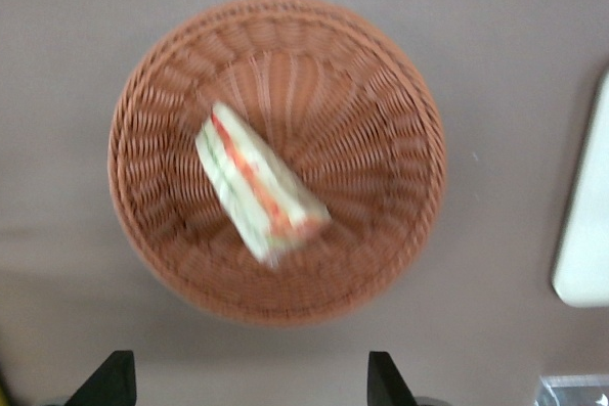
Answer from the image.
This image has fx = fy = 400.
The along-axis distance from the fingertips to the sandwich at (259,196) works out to 14.5 cm.
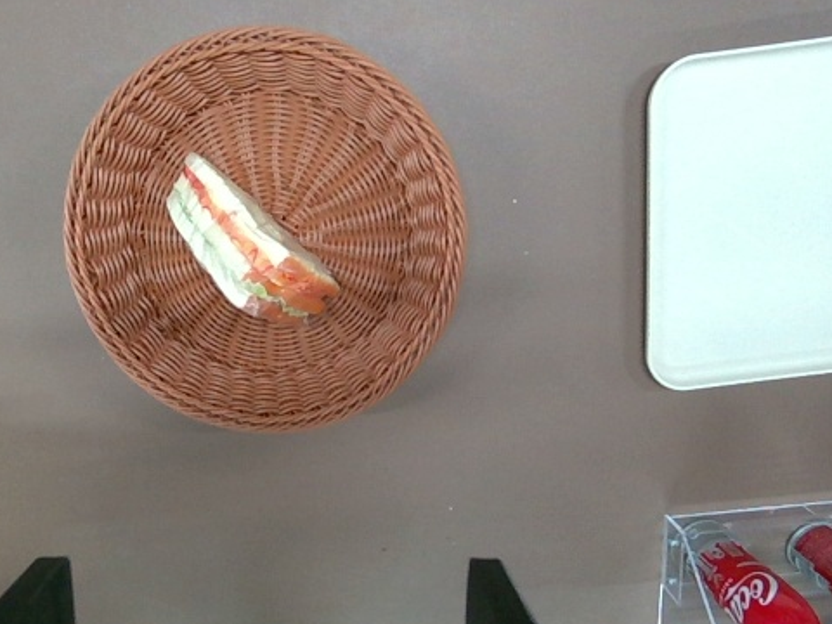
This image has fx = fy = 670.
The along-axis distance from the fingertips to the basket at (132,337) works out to 36.8 cm.
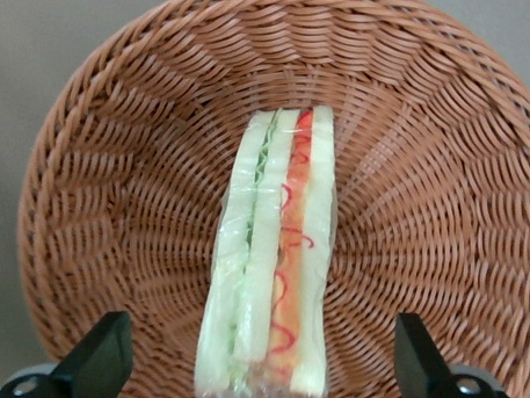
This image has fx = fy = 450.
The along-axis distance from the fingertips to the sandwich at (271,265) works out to 2.7 cm.
